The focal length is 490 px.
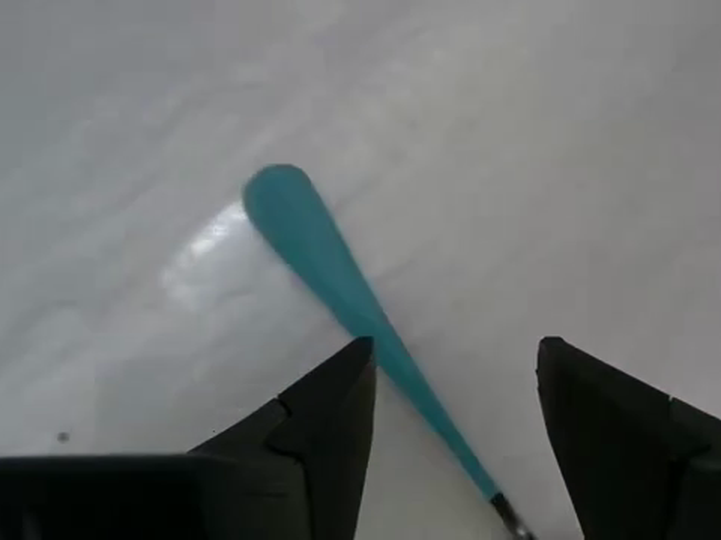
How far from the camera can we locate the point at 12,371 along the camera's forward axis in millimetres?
125

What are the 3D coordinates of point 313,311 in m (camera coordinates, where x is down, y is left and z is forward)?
(0.012, 0.013, 0.138)

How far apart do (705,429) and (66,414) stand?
0.442 ft

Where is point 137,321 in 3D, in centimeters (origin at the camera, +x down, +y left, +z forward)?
(1.3, 5.7, 13.1)

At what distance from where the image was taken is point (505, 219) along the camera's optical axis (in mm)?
151

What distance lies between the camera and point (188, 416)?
130 millimetres

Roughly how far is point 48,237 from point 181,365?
0.04 meters

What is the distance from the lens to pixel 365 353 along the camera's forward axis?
0.319 ft

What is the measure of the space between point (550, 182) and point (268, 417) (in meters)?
0.12

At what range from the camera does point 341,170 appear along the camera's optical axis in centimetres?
14.4

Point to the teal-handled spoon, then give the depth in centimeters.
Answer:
(355, 306), 13.9 centimeters

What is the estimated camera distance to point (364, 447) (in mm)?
91

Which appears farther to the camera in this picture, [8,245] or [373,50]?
[373,50]

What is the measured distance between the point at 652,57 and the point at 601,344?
109mm

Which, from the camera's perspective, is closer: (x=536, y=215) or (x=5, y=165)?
(x=5, y=165)

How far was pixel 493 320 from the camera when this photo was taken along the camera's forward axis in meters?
0.15

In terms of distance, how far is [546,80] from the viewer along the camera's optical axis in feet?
0.53

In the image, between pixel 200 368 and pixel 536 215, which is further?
pixel 536 215
